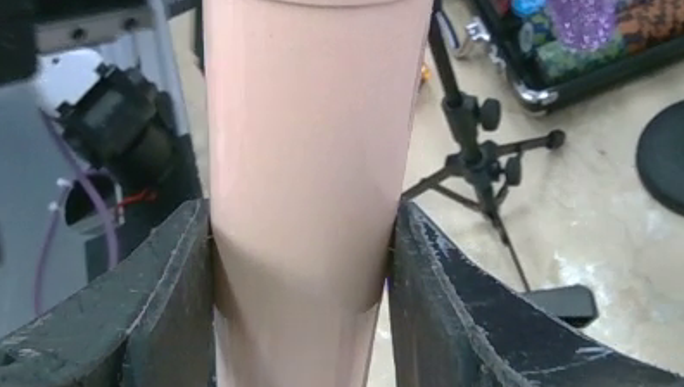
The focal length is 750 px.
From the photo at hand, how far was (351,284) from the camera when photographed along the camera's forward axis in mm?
98

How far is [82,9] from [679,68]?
1.786 ft

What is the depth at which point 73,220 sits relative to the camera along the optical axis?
76.3 cm

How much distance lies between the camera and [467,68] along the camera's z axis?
71.8 cm

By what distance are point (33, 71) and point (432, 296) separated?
0.199 meters

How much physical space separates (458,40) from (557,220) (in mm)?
219

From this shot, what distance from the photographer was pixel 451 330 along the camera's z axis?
0.282 ft

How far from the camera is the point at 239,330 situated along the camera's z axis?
83 millimetres

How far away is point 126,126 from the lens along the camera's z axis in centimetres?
66.4

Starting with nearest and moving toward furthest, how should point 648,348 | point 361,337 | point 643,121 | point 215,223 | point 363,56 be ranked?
point 361,337, point 363,56, point 215,223, point 648,348, point 643,121

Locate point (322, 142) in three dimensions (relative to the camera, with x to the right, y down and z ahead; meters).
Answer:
(-0.003, -0.008, 0.112)

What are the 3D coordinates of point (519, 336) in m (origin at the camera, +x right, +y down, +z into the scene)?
(0.020, 0.016, 0.086)

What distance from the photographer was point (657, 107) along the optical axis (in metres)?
0.632

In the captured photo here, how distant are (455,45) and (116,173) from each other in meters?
0.350

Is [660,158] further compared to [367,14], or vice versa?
[660,158]

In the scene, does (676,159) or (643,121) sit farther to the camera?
(643,121)

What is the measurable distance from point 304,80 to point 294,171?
0.016m

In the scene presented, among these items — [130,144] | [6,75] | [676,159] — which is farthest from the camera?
[130,144]

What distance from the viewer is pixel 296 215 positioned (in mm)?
120

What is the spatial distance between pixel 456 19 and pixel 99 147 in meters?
0.370

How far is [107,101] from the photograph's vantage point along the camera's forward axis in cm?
64.6

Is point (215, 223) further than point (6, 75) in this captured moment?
No

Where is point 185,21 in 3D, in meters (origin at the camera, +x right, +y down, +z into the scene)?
(-0.190, -0.208, 0.889)
